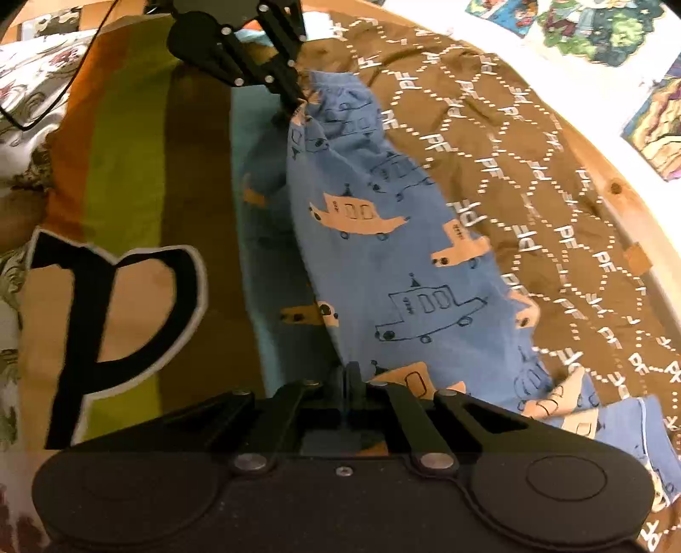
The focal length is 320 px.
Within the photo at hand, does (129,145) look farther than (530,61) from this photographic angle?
No

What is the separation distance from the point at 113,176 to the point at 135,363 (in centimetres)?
17.2

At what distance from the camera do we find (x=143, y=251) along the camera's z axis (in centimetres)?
20.1

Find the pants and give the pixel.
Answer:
[383, 264]

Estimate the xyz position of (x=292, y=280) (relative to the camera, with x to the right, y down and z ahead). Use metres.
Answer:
(-0.038, -0.009, 0.227)

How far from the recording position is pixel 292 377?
0.606ft

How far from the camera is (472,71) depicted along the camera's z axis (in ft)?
1.25

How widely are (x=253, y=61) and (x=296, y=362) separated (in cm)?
23.1

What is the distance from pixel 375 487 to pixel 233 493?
0.02 m

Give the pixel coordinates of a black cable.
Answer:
(70, 81)

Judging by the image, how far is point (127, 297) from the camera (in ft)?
0.57

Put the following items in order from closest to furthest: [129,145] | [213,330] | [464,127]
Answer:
[213,330] → [129,145] → [464,127]

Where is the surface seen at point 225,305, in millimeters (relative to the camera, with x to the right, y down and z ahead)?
(-80, 8, 203)

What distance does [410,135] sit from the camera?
353 mm

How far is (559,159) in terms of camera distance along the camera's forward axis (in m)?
0.36

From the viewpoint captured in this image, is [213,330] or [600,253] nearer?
[213,330]

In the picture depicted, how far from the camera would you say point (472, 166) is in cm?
34.4

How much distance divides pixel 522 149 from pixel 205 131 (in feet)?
1.35

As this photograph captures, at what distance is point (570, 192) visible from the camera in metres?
0.37
